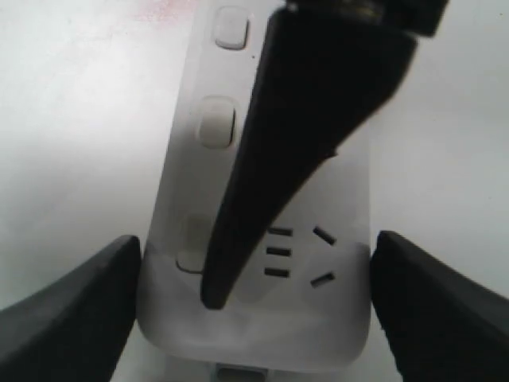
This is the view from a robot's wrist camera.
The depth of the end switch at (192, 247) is one hundred eight millimetres.
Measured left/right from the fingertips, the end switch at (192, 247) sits eighteen millimetres to the left.
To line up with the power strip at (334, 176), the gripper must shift right.
